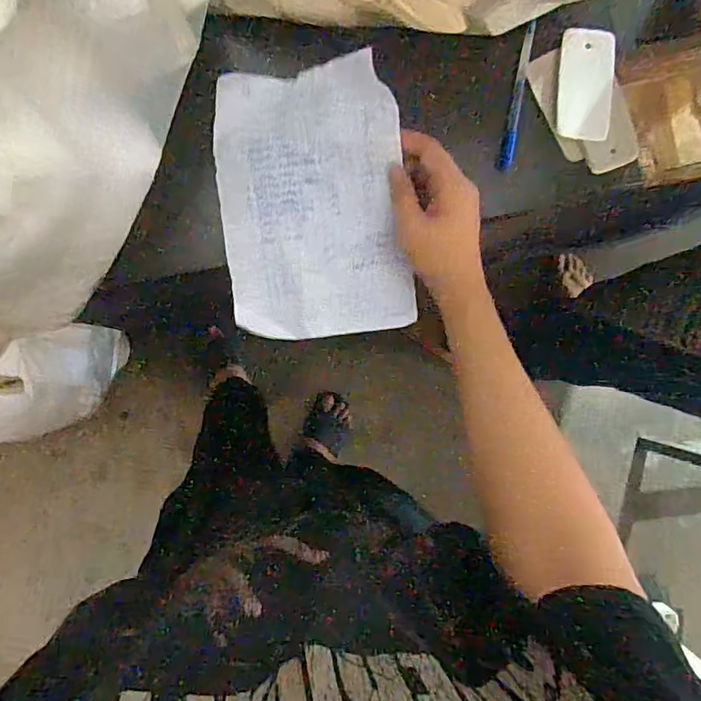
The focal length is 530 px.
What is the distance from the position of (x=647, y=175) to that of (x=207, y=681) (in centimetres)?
55.5

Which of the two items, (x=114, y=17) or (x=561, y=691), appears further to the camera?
(x=114, y=17)

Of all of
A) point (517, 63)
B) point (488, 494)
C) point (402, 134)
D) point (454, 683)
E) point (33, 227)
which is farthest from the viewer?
point (517, 63)

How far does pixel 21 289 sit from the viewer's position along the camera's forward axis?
375 mm

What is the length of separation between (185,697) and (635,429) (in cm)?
142.9

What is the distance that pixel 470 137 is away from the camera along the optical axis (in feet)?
1.647

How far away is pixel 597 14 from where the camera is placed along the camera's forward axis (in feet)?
1.643

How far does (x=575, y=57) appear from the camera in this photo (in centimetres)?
50.6

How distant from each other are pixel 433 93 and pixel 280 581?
43.2 centimetres

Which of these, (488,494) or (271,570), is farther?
(488,494)

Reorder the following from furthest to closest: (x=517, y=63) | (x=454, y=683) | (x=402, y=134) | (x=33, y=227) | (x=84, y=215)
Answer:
(x=517, y=63) > (x=402, y=134) > (x=84, y=215) > (x=33, y=227) > (x=454, y=683)

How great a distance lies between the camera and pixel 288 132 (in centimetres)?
46.8

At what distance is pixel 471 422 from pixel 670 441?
3.988 ft

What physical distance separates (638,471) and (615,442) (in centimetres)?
10.0

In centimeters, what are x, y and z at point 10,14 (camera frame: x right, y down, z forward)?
(-16.5, -16.4, 26.0)

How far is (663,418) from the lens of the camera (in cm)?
136.6

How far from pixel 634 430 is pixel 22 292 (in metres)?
1.460

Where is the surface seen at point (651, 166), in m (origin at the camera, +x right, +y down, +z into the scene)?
(0.293, -0.179, 0.522)

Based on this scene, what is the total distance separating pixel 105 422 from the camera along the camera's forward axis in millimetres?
1294

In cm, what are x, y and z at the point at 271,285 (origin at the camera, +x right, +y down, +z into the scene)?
(-7.1, -5.8, 48.0)

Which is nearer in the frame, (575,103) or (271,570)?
(271,570)

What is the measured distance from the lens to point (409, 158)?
45.0 centimetres

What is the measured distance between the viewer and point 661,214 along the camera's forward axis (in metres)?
0.694
